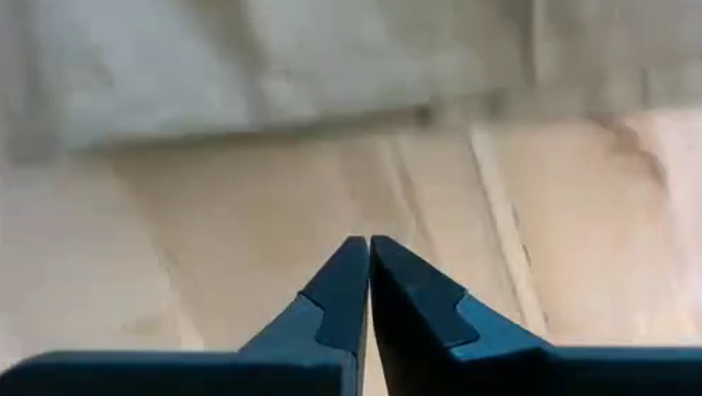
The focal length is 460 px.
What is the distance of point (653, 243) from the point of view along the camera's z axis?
0.139 m

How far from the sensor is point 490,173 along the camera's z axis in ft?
0.413

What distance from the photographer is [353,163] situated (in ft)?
0.392

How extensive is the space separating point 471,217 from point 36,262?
11.4cm

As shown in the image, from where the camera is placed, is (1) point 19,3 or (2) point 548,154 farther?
(2) point 548,154

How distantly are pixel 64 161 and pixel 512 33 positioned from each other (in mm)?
116

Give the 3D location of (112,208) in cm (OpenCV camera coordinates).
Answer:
(-6.0, 0.3, 11.3)

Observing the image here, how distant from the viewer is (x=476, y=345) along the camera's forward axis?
0.196 ft

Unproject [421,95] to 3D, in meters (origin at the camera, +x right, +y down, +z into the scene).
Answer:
(0.018, -0.026, 0.118)

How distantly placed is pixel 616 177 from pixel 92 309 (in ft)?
0.484

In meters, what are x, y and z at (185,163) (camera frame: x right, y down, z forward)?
(-0.041, -0.009, 0.113)

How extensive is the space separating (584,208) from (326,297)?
93 millimetres

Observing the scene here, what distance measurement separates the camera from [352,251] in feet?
0.313

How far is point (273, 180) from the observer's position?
117 mm

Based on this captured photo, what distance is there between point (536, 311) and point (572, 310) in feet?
0.038

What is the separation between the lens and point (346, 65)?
0.113 meters

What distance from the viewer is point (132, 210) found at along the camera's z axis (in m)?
0.114

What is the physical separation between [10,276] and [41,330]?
0.016 metres

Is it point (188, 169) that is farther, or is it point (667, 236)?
point (667, 236)

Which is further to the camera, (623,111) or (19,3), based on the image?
(623,111)

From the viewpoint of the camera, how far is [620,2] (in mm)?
120
